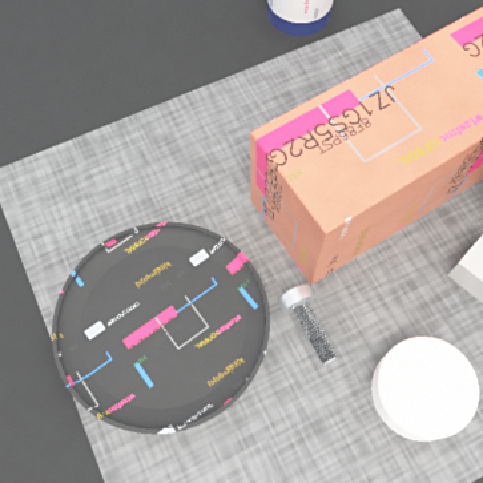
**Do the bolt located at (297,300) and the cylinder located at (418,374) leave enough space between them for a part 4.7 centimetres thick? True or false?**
false

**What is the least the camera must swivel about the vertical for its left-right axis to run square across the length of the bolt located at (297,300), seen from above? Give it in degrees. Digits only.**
23

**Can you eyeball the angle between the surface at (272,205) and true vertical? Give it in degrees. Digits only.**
0

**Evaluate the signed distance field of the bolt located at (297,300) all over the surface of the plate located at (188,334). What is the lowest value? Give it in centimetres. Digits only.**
0.7

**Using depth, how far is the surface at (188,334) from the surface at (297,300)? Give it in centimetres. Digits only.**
7.5

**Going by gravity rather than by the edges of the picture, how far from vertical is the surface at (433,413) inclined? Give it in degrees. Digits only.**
90

